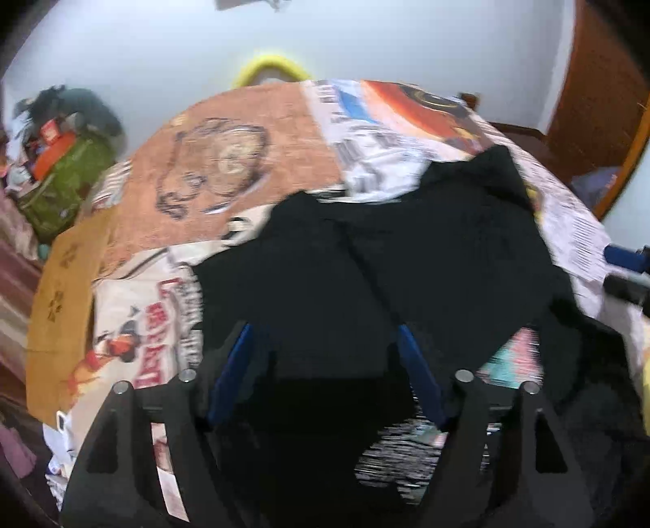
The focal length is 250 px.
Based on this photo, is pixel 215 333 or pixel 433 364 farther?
pixel 215 333

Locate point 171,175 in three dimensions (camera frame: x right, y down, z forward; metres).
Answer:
(-0.271, -0.153, 0.360)

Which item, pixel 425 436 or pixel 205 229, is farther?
pixel 205 229

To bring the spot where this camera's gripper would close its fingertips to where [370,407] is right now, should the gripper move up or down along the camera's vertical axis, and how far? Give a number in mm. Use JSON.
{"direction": "down", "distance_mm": 51}

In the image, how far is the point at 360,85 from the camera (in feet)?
1.414

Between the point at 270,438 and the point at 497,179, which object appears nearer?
the point at 270,438

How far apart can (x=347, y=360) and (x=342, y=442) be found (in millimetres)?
52

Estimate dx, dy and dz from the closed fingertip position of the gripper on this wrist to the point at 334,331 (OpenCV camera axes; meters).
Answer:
(0.006, 0.009, 0.024)

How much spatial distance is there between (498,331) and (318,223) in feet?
0.562

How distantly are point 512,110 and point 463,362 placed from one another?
80.98 inches

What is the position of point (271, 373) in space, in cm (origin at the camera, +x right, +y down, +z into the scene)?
(-3.4, 7.0, 14.5)

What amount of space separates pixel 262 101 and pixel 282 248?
387 millimetres

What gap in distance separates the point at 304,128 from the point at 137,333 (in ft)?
1.242

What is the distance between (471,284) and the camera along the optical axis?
0.517 ft

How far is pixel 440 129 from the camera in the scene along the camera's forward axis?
1.203 feet

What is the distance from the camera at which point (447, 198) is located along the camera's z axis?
0.208m

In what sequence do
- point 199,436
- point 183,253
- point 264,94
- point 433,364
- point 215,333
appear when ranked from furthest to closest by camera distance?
point 264,94
point 183,253
point 215,333
point 433,364
point 199,436

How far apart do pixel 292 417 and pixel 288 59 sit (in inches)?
51.28

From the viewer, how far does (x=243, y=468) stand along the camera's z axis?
0.111 m

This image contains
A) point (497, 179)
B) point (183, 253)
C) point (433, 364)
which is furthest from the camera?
point (183, 253)

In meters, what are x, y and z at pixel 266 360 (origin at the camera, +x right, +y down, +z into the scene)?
(-0.038, 0.063, 0.149)

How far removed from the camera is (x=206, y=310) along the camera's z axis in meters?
0.193

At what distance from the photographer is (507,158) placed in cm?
19.6

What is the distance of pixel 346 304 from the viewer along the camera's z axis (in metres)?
0.164

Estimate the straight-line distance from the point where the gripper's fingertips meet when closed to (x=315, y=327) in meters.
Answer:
0.029

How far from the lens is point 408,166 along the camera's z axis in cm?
25.5

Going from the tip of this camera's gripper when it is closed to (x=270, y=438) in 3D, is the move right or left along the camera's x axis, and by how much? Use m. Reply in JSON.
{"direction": "left", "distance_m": 0.034}
